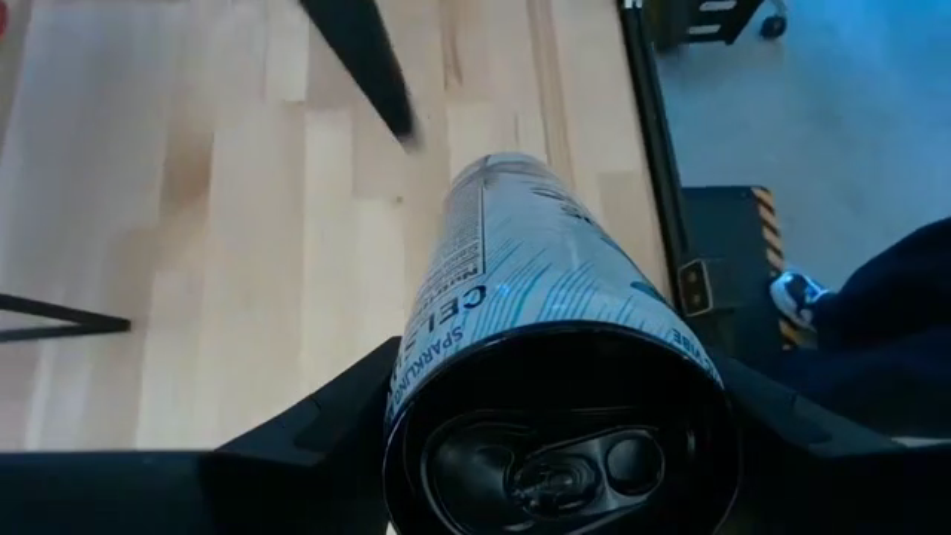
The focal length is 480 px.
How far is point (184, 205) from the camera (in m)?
0.460
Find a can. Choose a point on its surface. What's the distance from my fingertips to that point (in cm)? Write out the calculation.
Where the fingertips would meet: at (524, 356), depth ≈ 11.0 cm
Can: at (562, 428), depth ≈ 8.2 cm
Ahead = object depth - fingertip depth = 8.2 - 11.0 = -2.8 cm
Right of the fingertips ≈ 0.4 cm
Down from the fingertips ≈ 0.8 cm
Distance = sqrt(ahead^2 + right^2 + down^2) = sqrt((-2.8)^2 + 0.4^2 + 0.8^2) = 2.9 cm
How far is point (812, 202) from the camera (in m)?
1.327
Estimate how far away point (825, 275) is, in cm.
126.8
